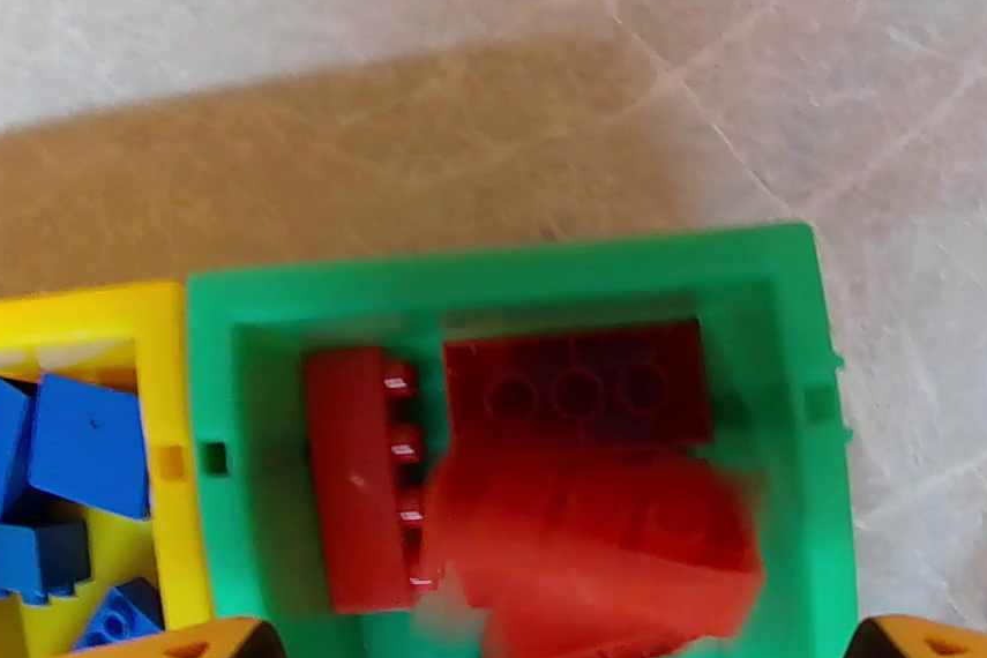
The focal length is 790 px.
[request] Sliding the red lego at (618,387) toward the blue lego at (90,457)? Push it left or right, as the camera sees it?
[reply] Left.
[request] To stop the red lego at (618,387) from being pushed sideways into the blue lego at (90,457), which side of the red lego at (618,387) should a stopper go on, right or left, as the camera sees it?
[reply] Left.
